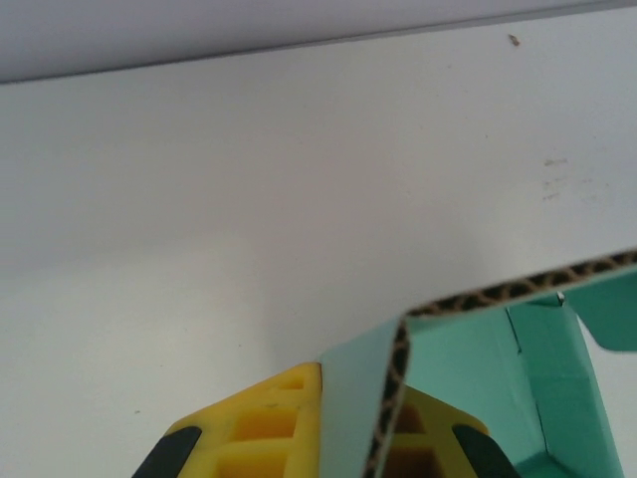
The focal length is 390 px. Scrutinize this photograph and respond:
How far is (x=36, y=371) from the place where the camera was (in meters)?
0.200

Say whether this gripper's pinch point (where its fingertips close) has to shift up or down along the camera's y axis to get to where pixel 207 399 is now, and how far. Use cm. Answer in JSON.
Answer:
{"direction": "down", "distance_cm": 5.2}

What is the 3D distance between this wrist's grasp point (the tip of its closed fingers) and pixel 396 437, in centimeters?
3.5

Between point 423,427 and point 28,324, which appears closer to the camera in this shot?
point 423,427

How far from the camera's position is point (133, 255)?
0.228 metres

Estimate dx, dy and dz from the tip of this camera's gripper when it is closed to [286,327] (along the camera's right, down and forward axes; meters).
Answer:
(-0.019, 0.017, 0.137)

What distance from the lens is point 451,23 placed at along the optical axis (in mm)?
341

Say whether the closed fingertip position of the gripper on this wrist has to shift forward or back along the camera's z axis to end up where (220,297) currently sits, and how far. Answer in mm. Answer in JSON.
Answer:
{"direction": "forward", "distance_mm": 136}

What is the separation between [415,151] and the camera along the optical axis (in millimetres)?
286

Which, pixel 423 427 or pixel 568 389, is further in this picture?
pixel 568 389

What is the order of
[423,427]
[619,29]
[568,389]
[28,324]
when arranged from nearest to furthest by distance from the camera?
[423,427] → [28,324] → [568,389] → [619,29]

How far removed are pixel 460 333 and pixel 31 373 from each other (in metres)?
0.241

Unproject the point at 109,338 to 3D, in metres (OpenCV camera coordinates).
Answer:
(-0.112, 0.054, 0.212)

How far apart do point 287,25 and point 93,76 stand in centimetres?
13.8

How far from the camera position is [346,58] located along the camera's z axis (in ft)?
0.990

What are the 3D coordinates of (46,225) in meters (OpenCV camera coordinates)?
(-0.155, -0.008, 0.223)

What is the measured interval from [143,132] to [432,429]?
0.251 m

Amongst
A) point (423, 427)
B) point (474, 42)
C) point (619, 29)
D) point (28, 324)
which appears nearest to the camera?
point (423, 427)

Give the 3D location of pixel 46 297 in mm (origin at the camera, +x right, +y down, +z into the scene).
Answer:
(-148, 32, 212)

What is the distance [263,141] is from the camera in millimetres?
266

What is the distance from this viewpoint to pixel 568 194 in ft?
0.975

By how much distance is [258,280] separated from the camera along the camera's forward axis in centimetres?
23.6

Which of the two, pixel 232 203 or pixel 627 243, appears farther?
pixel 627 243

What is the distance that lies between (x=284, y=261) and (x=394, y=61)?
0.188 m

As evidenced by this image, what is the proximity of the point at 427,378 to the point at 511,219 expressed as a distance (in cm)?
13.3

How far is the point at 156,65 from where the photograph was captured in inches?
10.63

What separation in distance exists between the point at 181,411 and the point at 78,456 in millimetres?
52
